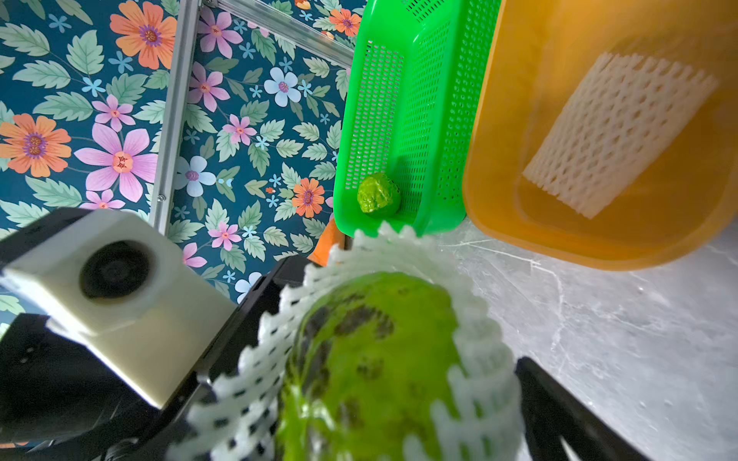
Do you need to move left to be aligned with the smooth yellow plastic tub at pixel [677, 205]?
no

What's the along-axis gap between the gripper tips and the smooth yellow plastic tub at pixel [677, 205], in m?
about 0.096 m

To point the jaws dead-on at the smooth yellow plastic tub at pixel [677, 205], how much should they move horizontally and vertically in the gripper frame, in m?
right: 0.194 m, up: 0.022 m

